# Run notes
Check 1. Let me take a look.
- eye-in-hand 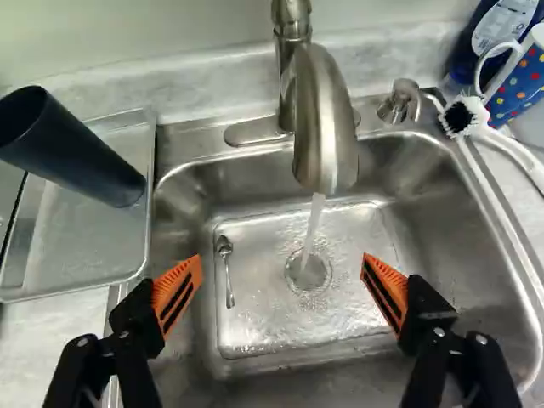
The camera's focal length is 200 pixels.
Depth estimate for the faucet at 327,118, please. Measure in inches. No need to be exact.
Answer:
6 inches
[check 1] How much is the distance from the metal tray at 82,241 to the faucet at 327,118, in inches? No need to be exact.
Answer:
16 inches
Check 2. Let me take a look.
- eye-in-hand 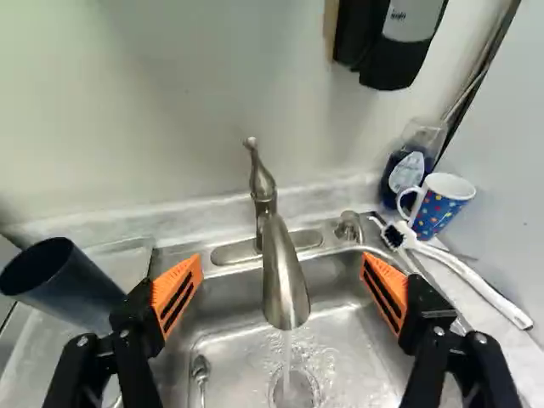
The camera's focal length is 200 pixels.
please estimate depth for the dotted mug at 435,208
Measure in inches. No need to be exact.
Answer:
16 inches
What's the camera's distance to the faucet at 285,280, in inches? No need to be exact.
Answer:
8 inches
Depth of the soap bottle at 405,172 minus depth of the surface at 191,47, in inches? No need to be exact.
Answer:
7 inches
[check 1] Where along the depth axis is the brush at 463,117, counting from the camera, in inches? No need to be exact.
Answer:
13 inches
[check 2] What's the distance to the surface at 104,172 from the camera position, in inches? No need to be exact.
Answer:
15 inches
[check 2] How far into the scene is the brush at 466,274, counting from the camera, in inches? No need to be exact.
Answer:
16 inches
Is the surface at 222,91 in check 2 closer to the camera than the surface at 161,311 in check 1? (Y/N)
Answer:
N
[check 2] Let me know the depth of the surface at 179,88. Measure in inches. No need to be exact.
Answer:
13 inches
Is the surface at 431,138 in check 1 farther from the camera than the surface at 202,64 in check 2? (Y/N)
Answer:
Y
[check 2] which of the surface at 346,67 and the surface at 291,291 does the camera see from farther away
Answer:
the surface at 346,67
